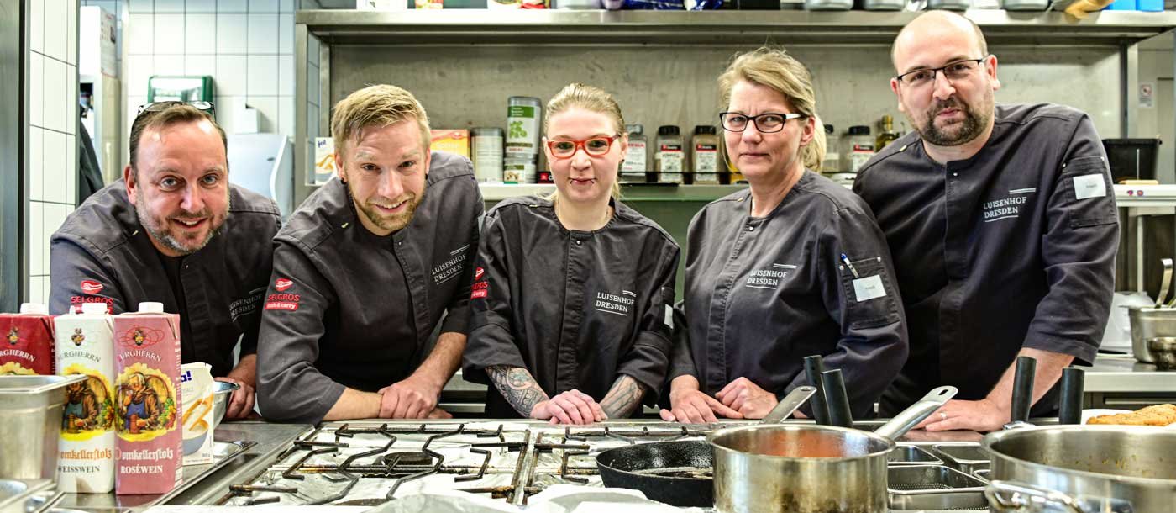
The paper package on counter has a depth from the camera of 1.66 m.
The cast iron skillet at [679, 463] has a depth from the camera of 1.63 m.
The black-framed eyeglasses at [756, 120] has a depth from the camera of 2.23 m.
